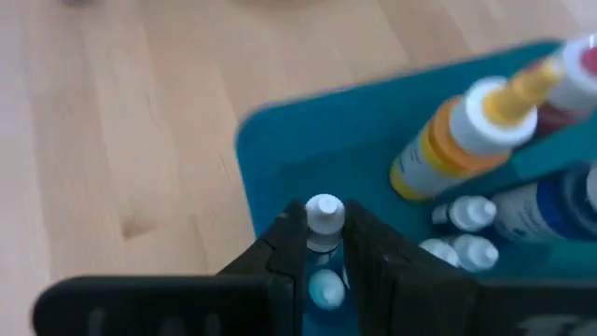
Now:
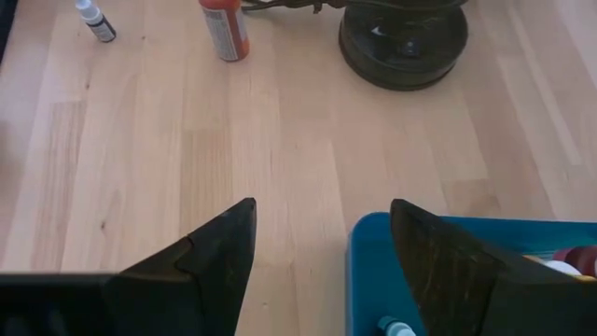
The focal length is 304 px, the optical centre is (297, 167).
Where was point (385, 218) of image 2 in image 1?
[276, 124]
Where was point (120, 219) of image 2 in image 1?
out of view
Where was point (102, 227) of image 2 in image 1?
out of view
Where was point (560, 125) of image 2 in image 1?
out of view
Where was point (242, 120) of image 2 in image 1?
[105, 69]
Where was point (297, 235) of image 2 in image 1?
[193, 182]
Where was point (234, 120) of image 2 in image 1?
[96, 71]
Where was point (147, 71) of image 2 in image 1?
out of view
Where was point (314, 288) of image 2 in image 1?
[225, 237]
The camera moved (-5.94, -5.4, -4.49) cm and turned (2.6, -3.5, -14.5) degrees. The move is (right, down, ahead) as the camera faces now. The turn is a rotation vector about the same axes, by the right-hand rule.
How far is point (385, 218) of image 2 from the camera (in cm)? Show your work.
Same point in image 1: (276, 124)
Lens distortion: small
Corrected for the turn = (276, 124) rotated by (-2.6, 3.5, 14.5) degrees = (304, 136)
Parallax in y = 136 - 218 = -82 px
Pixels from centre = 136 - 167 = -31 px
Depth = (focal length * move down - pixels from centre * move ahead) / parallax = (304 * (-5.4) - (-31) * (-4.49)) / (-82) = (-1641.6 - 139.19) / (-82) = -1780.79 / (-82) = 21.7 cm
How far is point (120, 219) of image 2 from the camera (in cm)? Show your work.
Same point in image 1: out of view, so can't triangulate
Depth by eye: about 25.7 cm
